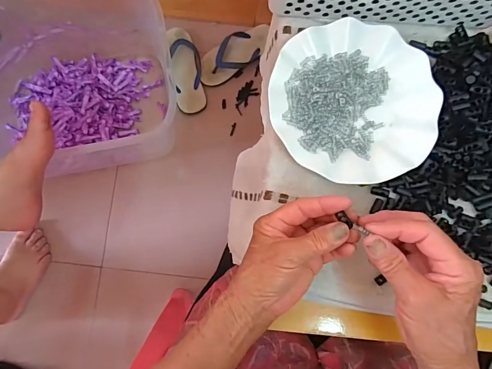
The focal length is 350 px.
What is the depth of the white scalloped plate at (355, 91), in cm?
38.6
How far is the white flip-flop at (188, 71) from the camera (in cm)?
91.4
